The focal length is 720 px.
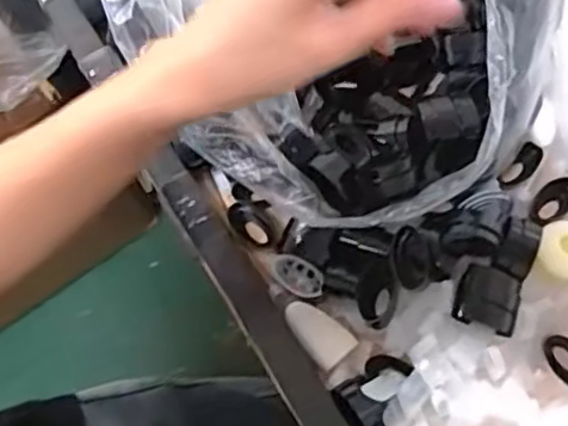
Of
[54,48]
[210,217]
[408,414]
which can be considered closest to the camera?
[408,414]

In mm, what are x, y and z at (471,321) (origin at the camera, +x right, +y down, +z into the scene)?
(101, 58, 387)

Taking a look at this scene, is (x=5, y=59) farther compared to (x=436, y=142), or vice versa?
(x=5, y=59)

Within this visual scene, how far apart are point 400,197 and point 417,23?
11.9 centimetres

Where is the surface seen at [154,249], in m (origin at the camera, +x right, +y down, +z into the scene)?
(-0.192, 0.054, 1.099)

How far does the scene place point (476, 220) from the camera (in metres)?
0.39

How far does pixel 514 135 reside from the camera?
1.237 ft

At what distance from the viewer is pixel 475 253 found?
39.0cm

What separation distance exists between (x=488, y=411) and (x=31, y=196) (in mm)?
252

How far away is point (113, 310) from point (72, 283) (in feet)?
0.28

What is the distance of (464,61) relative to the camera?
1.377 feet

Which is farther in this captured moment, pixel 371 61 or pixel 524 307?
pixel 371 61

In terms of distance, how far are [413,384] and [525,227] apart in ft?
0.34

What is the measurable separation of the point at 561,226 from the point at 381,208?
4.04 inches

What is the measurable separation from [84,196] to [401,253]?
0.17 meters

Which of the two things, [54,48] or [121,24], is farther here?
[54,48]

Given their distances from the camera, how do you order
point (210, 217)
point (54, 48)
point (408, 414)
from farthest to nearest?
point (54, 48) > point (210, 217) > point (408, 414)

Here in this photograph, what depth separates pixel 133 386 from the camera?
516 mm

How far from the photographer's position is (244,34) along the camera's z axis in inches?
11.60

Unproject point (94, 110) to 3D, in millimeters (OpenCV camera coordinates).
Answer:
(-86, -47, 335)

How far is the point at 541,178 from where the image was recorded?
16.12 inches

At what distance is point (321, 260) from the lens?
0.40 m

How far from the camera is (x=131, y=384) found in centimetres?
51.7
